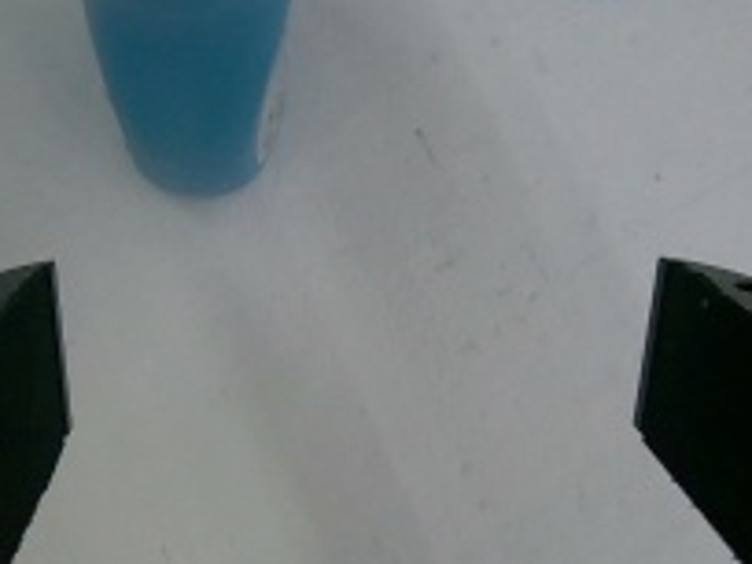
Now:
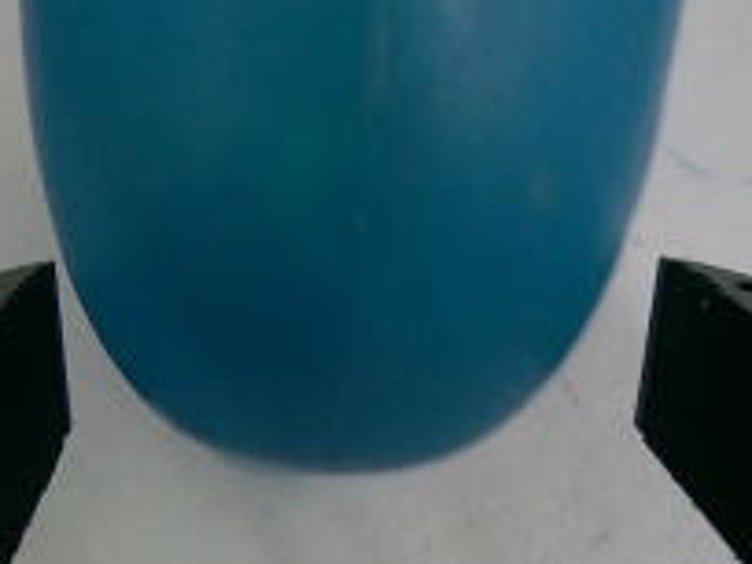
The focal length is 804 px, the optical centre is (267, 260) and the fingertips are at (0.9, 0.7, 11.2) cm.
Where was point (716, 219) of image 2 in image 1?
[564, 30]
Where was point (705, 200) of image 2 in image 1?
[556, 12]
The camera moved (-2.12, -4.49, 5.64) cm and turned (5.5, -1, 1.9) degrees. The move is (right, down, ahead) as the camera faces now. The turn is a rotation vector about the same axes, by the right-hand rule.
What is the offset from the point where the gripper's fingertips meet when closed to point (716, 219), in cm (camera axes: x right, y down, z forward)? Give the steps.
In image 1: (564, 30)
Lens distortion: small
With the camera's turn undone = (564, 30) rotated by (-5.5, 1, -1.9) degrees = (567, 101)
Disparity in x = 567 - 716 = -149 px
Pixels from centre = 567 - 267 = 300 px
Depth = (focal length × move right - pixels from centre × move ahead) / disparity = (804 × (-2.12) - 300 × 5.64) / (-149) = (-1704.48 - 1692) / (-149) = -3396.48 / (-149) = 22.8 cm
Right of the camera = (x - centre x) × depth / focal length = (716 - 267) × 22.8 / 804 = 12.7 cm
Down from the camera = (y - centre y) × depth / focal length = (219 - 260) × 22.8 / 804 = -1.2 cm
From the fingertips = (right, down, depth) - fingertips = (12.7, -1.2, 22.8) - (0.9, 0.7, 11.2) = (11.8, -1.9, 11.6) cm
Is that point where the fingertips would close? no
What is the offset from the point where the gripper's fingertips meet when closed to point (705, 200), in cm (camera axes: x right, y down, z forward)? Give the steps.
In image 1: (556, 12)
Lens distortion: small
With the camera's turn undone = (556, 12) rotated by (-5.5, 1, -1.9) degrees = (558, 84)
Disparity in x = 558 - 705 = -147 px
Pixels from centre = 558 - 267 = 291 px
Depth = (focal length × move right - pixels from centre × move ahead) / disparity = (804 × (-2.12) - 291 × 5.64) / (-147) = (-1704.48 - 1641.24) / (-147) = -3345.72 / (-147) = 22.8 cm
Right of the camera = (x - centre x) × depth / focal length = (705 - 267) × 22.8 / 804 = 12.4 cm
Down from the camera = (y - centre y) × depth / focal length = (200 - 260) × 22.8 / 804 = -1.7 cm
From the fingertips = (right, down, depth) - fingertips = (12.4, -1.7, 22.8) - (0.9, 0.7, 11.2) = (11.5, -2.4, 11.6) cm
Is that point where the fingertips would close? no
